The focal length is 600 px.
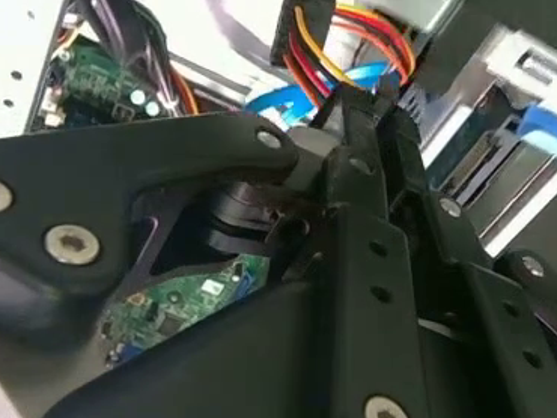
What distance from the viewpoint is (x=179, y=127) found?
10.3 centimetres

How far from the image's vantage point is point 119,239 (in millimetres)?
77

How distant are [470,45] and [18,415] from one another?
125mm

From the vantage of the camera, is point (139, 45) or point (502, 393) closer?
point (502, 393)

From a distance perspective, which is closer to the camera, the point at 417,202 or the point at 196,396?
the point at 196,396

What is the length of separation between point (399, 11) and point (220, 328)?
0.098 meters

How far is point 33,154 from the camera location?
0.082 metres

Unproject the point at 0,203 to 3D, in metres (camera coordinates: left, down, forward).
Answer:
(0.033, -0.001, 0.073)

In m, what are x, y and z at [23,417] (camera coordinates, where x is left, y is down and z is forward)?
(0.026, 0.021, 0.065)

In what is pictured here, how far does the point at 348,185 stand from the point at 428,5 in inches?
2.27

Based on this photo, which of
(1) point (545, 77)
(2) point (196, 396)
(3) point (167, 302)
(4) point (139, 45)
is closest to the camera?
(2) point (196, 396)

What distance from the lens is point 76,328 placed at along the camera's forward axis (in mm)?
72

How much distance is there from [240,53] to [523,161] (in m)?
0.194

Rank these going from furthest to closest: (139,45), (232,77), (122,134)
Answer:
(232,77)
(139,45)
(122,134)

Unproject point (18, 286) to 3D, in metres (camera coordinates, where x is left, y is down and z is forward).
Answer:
(0.028, 0.008, 0.067)

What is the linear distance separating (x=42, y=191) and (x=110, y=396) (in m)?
0.028

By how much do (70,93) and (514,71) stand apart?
26.2 centimetres

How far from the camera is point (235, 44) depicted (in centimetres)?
33.0

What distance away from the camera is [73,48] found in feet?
1.055

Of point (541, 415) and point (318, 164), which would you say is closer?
point (541, 415)

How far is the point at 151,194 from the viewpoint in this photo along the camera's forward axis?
9.1 cm

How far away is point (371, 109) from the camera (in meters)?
0.147

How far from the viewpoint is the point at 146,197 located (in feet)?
0.297
